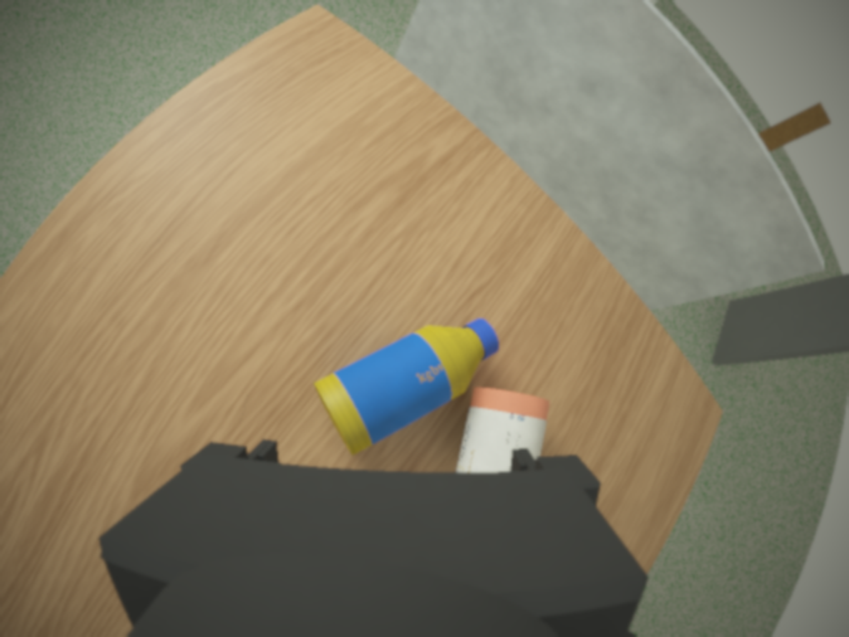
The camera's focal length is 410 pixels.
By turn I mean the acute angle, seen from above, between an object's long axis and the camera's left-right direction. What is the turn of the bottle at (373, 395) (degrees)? 28 degrees.
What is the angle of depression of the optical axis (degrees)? 70 degrees.
